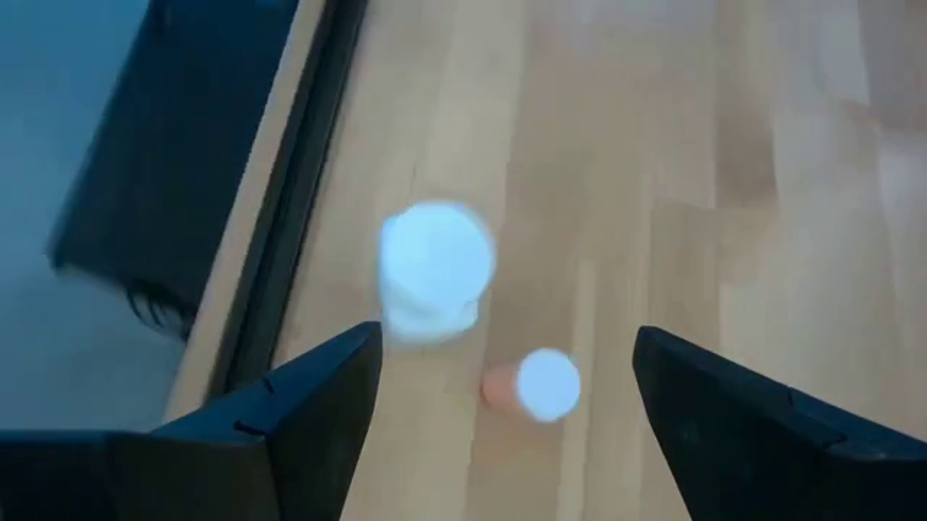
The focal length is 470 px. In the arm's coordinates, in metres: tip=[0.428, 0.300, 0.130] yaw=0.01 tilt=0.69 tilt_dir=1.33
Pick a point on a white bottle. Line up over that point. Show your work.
White bottle: pixel (433, 268)
Spot straight below the gripper: (435, 385)
Error right in the picture ≈ -0.013 m
Error up in the picture ≈ 0.033 m
Picture right, in the arm's axes = (cos(yaw), sin(yaw)) = (cos(0.01), sin(0.01)) = (1.000, 0.010)
Picture up, in the arm's axes = (-sin(yaw), cos(yaw)) = (-0.010, 1.000)
Move = error right · picture right + error up · picture up = -0.013 · (1.000, 0.010) + 0.033 · (-0.010, 1.000) = (-0.013, 0.033) m
Target = tip + move = (0.428, 0.300) + (-0.013, 0.033) = (0.415, 0.333) m
Length of the move = √((-0.013)² + 0.033²) = 0.035 m
Lined up before the move (within 0.02 m)? 0.035 ≥ 0.02, so no
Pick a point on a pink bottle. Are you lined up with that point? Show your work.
Pink bottle: pixel (529, 384)
Spot straight below the gripper: (435, 385)
Error right in the picture ≈ 0.028 m
Error up in the picture ≈ -0.003 m
Picture right, in the arm's axes = (cos(yaw), sin(yaw)) = (cos(0.01), sin(0.01)) = (1.000, 0.010)
Picture up, in the arm's axes = (-sin(yaw), cos(yaw)) = (-0.010, 1.000)
Move = error right · picture right + error up · picture up = 0.028 · (1.000, 0.010) + (-0.003) · (-0.010, 1.000) = (0.028, -0.003) m
Target = tip + move = (0.428, 0.300) + (0.028, -0.003) = (0.456, 0.297) m
Length of the move = √(0.028² + (-0.003)²) = 0.028 m
Lined up (within 0.02 m)? 0.028 ≥ 0.02, so no
